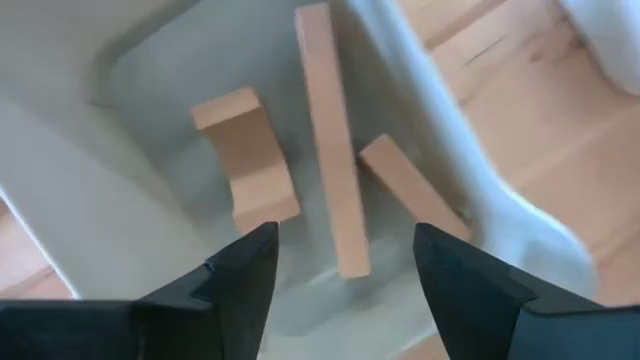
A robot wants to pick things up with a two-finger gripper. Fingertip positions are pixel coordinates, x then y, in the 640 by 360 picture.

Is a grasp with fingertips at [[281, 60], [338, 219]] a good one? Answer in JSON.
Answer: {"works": false, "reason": "slips"}

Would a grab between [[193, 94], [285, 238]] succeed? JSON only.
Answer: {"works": true}

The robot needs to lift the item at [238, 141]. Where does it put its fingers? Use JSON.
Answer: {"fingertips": [[222, 79], [277, 239]]}

